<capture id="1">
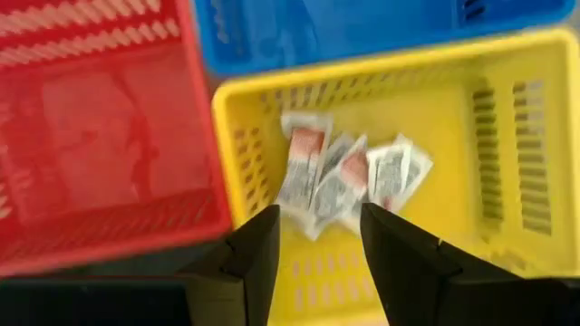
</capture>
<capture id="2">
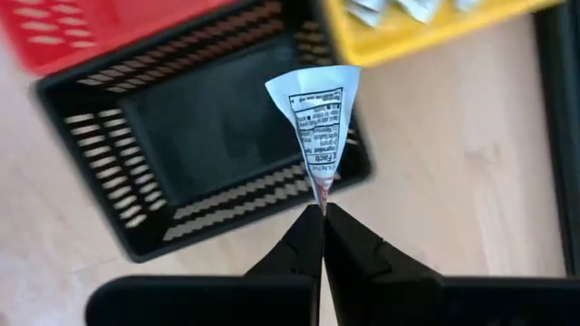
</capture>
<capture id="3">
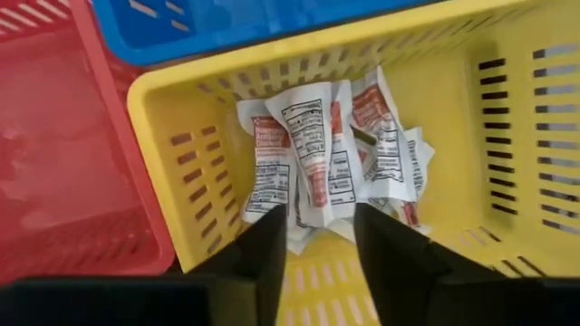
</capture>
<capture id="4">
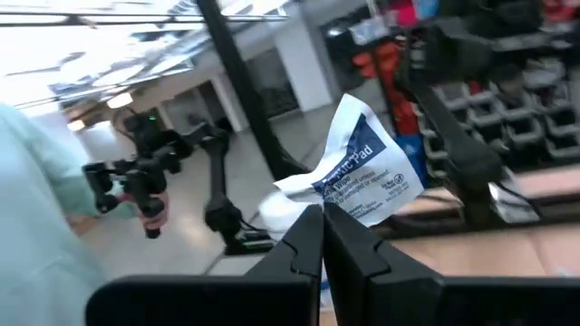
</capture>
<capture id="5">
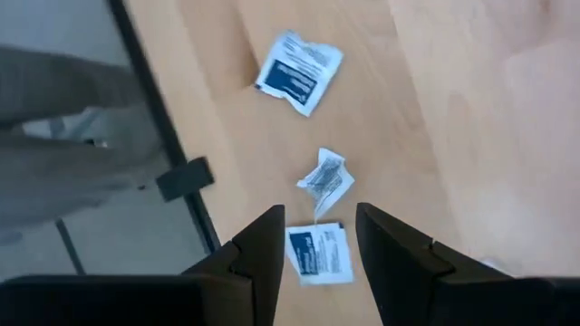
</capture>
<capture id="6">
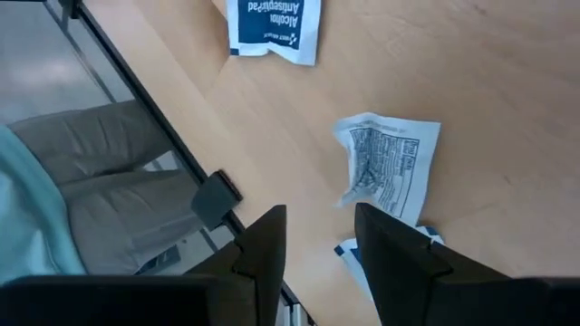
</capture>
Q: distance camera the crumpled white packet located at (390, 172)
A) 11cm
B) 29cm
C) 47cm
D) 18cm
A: A) 11cm
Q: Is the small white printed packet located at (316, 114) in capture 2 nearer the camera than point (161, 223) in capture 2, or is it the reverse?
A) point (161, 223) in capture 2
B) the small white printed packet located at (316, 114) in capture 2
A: B) the small white printed packet located at (316, 114) in capture 2
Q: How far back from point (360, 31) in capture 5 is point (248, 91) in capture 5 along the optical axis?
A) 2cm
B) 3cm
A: B) 3cm
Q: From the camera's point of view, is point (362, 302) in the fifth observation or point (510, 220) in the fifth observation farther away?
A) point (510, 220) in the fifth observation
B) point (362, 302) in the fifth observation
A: B) point (362, 302) in the fifth observation
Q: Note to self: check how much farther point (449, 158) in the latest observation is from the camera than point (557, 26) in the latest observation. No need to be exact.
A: 3cm
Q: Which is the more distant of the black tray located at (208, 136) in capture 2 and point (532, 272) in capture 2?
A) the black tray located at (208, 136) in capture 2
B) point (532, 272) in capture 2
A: B) point (532, 272) in capture 2
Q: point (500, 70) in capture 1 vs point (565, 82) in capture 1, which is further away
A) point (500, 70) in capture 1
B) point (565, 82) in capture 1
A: A) point (500, 70) in capture 1
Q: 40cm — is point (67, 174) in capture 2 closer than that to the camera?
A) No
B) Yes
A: B) Yes
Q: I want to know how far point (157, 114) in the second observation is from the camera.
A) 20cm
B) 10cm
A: A) 20cm
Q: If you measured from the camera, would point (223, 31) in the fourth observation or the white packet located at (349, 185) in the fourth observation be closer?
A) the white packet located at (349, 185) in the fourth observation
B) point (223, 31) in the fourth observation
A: A) the white packet located at (349, 185) in the fourth observation
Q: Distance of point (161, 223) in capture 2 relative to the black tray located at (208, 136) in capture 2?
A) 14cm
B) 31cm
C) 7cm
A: C) 7cm
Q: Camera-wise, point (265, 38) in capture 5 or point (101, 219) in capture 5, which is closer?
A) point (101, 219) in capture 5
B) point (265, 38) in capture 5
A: B) point (265, 38) in capture 5
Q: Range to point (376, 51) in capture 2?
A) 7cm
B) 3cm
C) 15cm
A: C) 15cm
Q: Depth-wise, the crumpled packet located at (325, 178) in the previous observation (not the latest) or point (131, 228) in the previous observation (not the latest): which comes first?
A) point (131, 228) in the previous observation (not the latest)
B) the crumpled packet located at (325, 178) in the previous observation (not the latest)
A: B) the crumpled packet located at (325, 178) in the previous observation (not the latest)
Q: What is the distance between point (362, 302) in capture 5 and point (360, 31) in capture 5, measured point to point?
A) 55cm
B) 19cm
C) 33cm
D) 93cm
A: B) 19cm
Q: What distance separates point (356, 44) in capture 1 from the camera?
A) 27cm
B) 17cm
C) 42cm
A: B) 17cm
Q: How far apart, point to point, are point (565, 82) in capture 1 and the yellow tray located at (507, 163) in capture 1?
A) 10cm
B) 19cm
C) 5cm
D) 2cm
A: C) 5cm
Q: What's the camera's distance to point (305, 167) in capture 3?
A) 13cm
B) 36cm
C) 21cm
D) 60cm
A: A) 13cm
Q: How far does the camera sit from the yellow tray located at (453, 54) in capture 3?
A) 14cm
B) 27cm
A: A) 14cm
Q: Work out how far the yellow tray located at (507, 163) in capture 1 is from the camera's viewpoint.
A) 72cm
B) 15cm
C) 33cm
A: B) 15cm
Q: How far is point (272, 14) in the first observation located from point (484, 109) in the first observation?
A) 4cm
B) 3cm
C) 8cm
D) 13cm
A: D) 13cm
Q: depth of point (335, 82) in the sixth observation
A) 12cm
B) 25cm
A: A) 12cm
